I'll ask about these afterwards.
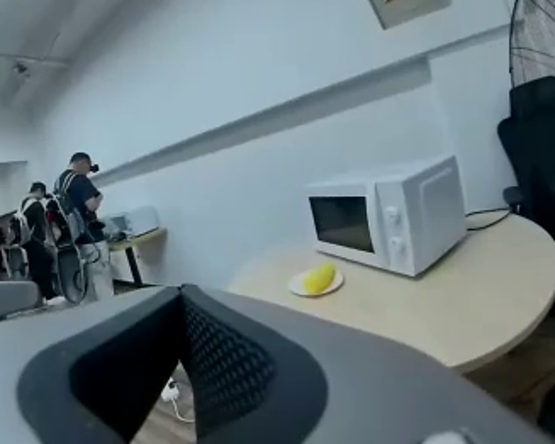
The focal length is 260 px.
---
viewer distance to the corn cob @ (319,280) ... 0.7 meters
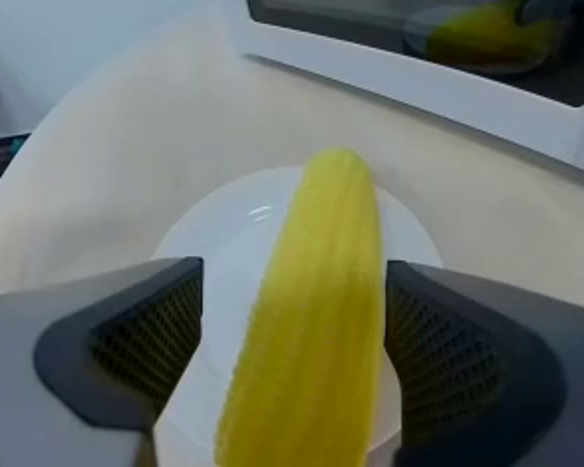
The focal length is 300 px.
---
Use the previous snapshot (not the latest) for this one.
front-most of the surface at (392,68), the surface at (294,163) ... the surface at (392,68)
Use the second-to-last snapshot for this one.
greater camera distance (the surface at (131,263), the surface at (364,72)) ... the surface at (131,263)
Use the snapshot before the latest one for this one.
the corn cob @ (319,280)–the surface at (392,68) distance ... 1.4 meters
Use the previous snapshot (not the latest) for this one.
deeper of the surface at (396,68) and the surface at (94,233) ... the surface at (94,233)
